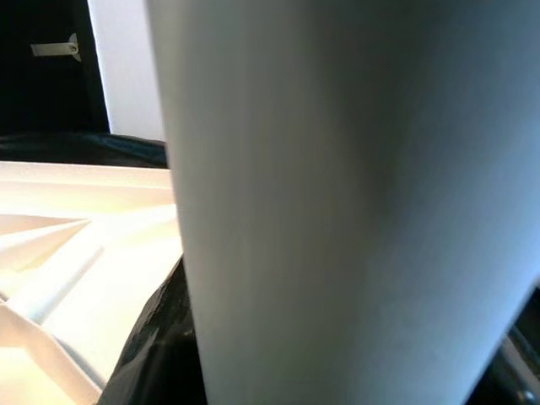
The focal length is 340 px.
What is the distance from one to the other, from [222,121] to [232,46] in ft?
0.047

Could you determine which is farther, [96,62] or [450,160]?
[96,62]

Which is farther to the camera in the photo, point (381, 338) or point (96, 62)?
point (96, 62)

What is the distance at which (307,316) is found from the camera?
2.38 inches

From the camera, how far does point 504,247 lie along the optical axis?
57 millimetres

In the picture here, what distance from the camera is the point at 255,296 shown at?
0.203 ft

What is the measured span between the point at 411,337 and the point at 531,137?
38 mm

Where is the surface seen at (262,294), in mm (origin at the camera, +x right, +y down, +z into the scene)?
(-1, 18, 61)

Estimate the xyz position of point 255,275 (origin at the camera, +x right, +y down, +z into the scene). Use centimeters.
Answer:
(-0.3, 1.4, 6.1)

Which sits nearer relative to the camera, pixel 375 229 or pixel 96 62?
pixel 375 229

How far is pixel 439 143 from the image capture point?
0.049m

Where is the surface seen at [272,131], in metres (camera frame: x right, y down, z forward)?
(0.000, -0.011, 0.055)

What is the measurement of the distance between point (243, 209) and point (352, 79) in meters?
0.028

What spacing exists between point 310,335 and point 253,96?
0.043 metres

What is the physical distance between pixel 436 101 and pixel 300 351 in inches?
1.90

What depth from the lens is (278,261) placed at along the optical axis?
0.194ft

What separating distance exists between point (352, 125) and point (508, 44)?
0.022 metres

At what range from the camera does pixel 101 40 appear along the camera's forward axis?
0.620 m

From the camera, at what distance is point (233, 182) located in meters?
0.060

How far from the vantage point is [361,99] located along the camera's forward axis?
0.158 feet

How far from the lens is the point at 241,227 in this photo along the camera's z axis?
6.1 cm

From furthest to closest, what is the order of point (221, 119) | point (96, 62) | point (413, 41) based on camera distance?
1. point (96, 62)
2. point (221, 119)
3. point (413, 41)

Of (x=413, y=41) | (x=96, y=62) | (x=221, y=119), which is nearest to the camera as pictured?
(x=413, y=41)
